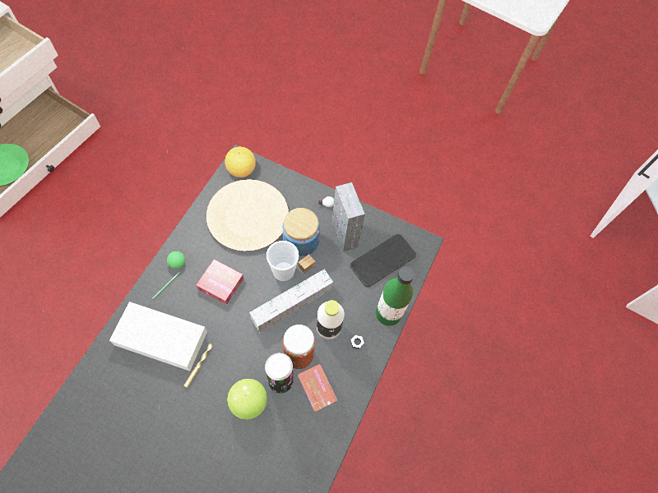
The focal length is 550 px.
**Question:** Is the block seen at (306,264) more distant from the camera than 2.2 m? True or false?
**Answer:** False

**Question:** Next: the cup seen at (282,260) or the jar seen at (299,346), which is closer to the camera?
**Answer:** Closer: the jar

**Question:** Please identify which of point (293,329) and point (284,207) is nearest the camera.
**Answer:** Point (293,329) is closer to the camera.

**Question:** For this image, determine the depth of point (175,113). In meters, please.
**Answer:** It's about 2.29 m away.

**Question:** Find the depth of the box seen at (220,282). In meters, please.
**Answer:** I'd estimate 1.23 m.

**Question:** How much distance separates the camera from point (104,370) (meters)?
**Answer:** 1.16 m or so.

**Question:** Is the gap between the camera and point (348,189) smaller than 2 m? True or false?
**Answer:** True

